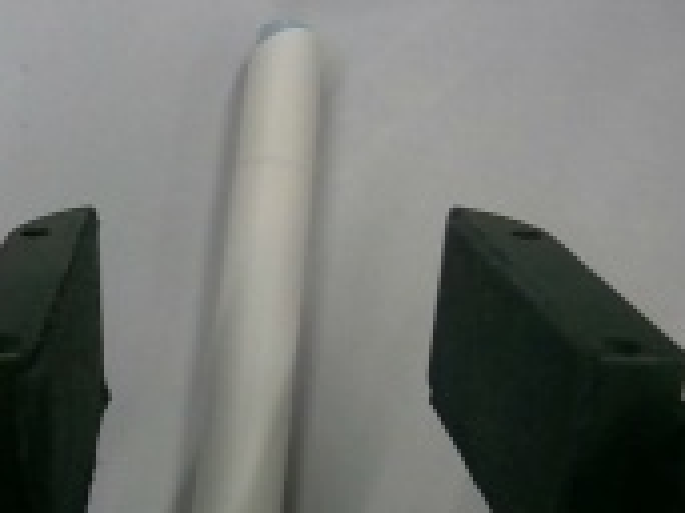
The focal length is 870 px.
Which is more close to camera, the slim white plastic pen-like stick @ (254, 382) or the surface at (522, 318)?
The surface at (522, 318), by the look of it.
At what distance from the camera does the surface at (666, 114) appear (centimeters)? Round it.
The depth is 17 cm.
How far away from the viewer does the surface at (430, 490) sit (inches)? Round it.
Its depth is about 5 in.
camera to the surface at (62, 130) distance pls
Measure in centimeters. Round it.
15 cm.
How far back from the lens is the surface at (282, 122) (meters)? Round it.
I'd say 0.14 m.
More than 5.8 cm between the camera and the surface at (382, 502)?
Yes
